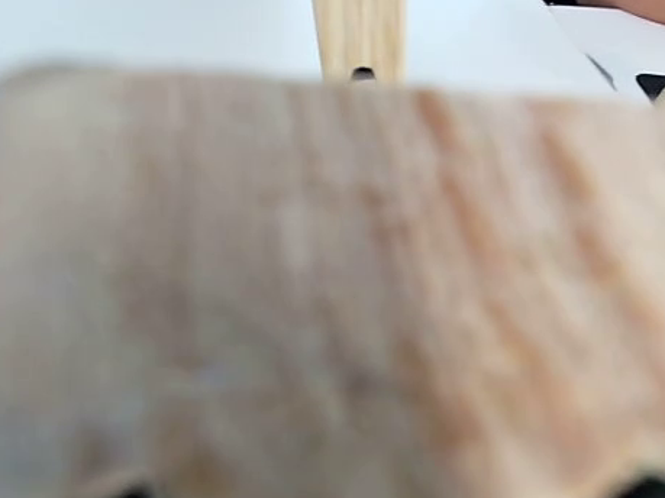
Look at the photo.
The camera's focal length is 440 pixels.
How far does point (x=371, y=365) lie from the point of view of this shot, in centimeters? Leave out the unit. 6.3
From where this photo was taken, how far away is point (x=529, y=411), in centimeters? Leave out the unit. 6.1
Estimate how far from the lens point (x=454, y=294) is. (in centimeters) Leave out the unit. 6.7
